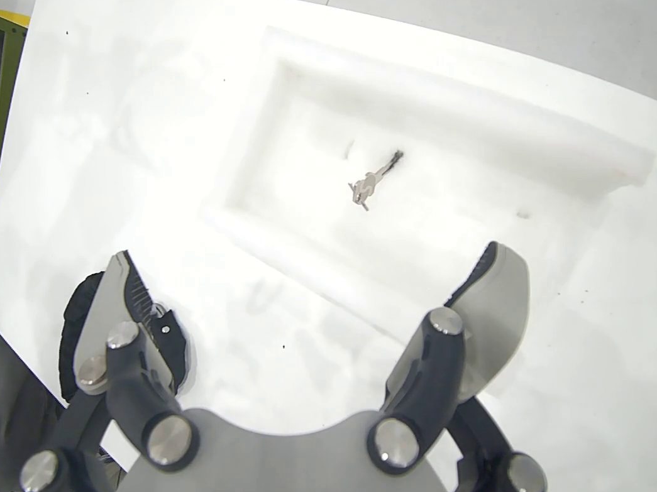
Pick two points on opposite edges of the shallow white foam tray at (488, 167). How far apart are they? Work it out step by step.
Physical size: about 26.2 cm
Edges: (230, 141), (575, 259)
Size in the image = sqrt((575 - 230)^2 + (259 - 141)^2) = 365 px
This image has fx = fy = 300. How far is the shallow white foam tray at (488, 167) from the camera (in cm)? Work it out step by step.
Distance = focal length * physical size / size in the image = 300 * 26.2 / 365 = 21.5 cm
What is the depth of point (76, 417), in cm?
7.5
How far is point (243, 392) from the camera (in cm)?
30.7
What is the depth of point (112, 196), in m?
0.358
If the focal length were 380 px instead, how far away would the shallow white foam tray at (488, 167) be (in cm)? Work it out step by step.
Distance = focal length * physical size / size in the image = 380 * 26.2 / 365 = 27.3 cm
